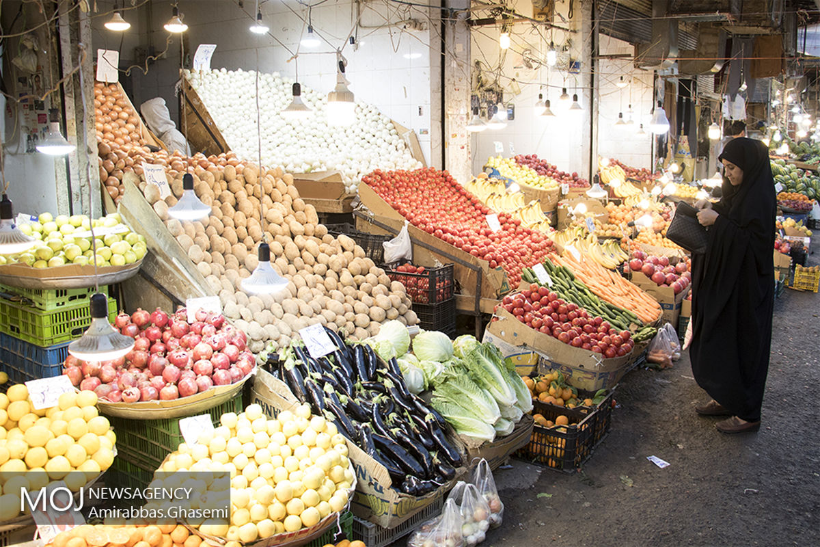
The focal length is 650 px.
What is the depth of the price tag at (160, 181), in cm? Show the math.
Edges: (152, 164), (164, 199)
Actual size: about 28.9 cm
Apparent size = sqrt((164 - 152)^2 + (199 - 164)^2) = 37 px
Distance = focal length * actual size / apparent size = 650 * 28.9 / 37 = 507.7 cm
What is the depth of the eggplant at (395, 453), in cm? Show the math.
Edges: (374, 434), (425, 478)
Actual size: about 37.3 cm
Apparent size = sqrt((425 - 374)^2 + (478 - 434)^2) = 67 px
Distance = focal length * actual size / apparent size = 650 * 37.3 / 67 = 361.9 cm
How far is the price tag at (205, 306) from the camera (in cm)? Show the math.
Edges: (186, 312), (220, 303)
Actual size: about 23.5 cm
Apparent size = sqrt((220 - 186)^2 + (312 - 303)^2) = 35 px
Distance = focal length * actual size / apparent size = 650 * 23.5 / 35 = 436.4 cm
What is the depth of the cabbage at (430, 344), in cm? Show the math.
Edges: (412, 346), (453, 346)
Actual size: about 30.8 cm
Apparent size = 453 - 412 = 41 px
Distance = focal length * actual size / apparent size = 650 * 30.8 / 41 = 488.3 cm
